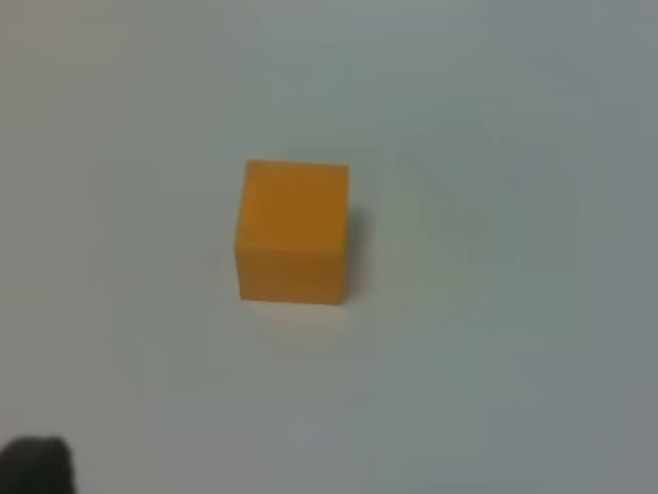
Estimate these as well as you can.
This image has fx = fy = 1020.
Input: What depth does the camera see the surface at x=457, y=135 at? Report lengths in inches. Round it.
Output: 18 in from the camera.
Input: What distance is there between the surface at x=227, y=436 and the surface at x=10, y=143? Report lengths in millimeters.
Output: Around 169 mm.
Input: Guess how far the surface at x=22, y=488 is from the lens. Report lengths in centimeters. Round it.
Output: About 11 cm from the camera.
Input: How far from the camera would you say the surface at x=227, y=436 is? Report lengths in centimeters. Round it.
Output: The depth is 37 cm.
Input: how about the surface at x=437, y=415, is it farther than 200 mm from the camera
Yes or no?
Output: yes
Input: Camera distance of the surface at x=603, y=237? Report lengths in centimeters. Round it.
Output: The depth is 42 cm.
